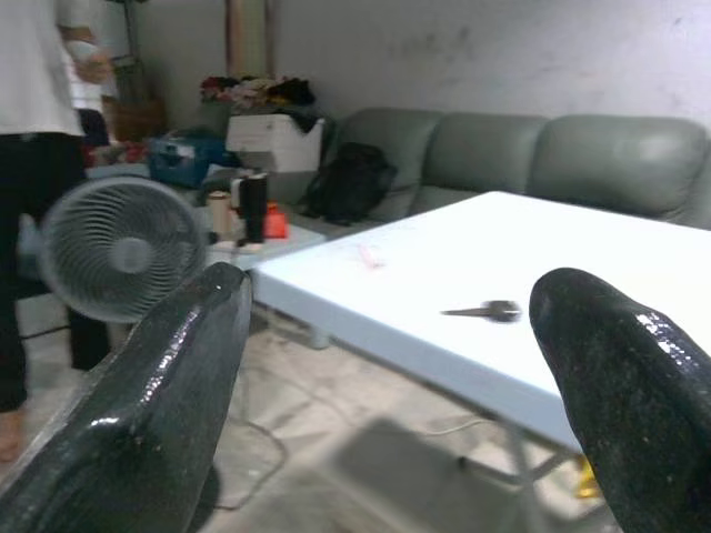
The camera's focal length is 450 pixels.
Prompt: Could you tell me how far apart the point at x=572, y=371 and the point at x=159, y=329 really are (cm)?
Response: The distance is about 7.4 cm.

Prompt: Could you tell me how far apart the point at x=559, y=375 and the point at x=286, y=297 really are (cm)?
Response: The distance is about 42.9 cm.

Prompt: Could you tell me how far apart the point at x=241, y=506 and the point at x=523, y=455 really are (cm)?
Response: The distance is about 68.9 cm.

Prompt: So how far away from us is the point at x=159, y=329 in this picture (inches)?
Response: Estimated at 2.7 in.

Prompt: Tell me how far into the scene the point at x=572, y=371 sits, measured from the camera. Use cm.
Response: I'd estimate 8.6 cm.

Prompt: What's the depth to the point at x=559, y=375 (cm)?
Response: I'd estimate 9.2 cm.

